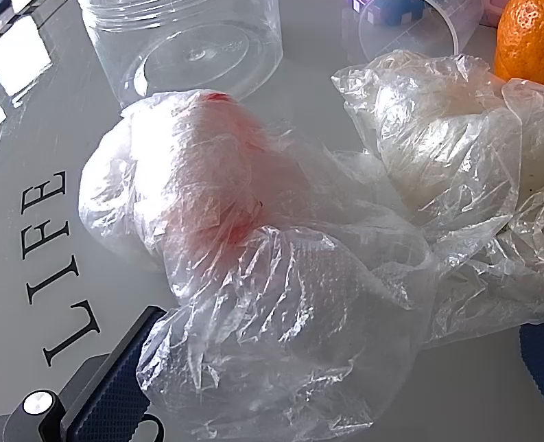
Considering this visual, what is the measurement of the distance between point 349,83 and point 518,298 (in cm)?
7.7

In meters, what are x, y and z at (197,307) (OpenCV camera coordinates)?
(-0.016, 0.019, 0.090)

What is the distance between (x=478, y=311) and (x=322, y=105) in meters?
0.10

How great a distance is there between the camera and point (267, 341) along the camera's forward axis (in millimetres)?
82

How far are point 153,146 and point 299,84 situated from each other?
8.5cm

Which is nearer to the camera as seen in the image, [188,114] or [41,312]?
[188,114]

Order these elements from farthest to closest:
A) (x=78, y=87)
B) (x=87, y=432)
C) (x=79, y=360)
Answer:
(x=78, y=87), (x=79, y=360), (x=87, y=432)

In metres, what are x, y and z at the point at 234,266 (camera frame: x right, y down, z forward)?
(-0.008, 0.010, 0.091)

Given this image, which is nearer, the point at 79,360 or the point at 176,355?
the point at 176,355

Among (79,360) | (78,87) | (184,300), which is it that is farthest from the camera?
(78,87)

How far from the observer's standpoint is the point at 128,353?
91 millimetres

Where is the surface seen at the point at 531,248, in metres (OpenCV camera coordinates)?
(0.054, 0.006, 0.077)

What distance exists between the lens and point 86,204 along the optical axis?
117 mm

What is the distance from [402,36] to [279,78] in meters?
0.06

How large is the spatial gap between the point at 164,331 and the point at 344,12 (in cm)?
18.0

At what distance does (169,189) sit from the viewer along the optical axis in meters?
0.10

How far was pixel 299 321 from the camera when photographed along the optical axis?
0.08 metres

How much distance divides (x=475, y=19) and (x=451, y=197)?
4.83 inches

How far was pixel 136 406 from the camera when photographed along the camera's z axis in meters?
0.09

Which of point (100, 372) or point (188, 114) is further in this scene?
point (188, 114)

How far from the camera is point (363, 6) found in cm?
18.8

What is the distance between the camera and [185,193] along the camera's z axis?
96mm

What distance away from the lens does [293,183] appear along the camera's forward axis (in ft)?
0.33
